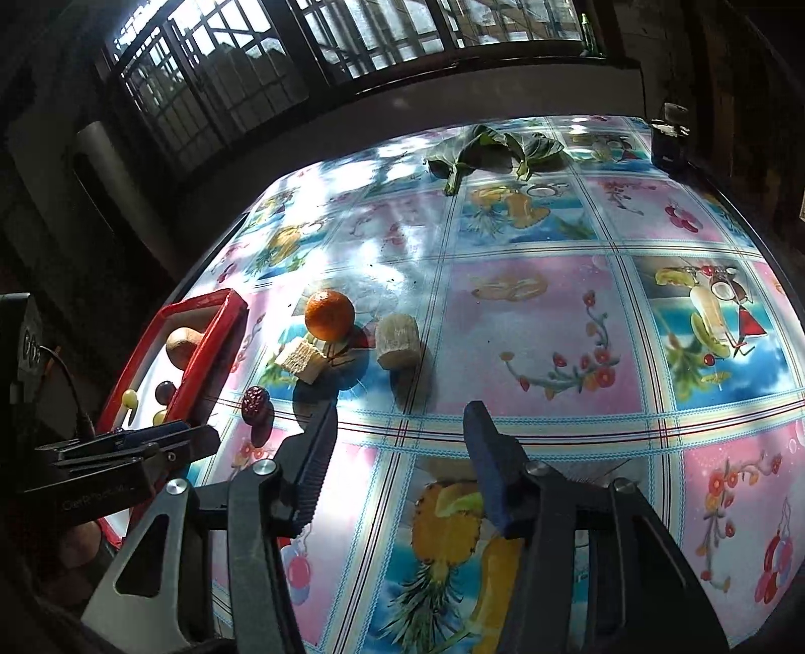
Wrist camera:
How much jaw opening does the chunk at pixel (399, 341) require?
Probably around 26 mm.

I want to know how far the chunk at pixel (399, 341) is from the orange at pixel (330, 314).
~59 mm

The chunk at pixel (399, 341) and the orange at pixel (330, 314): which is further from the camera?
Looks like the orange.

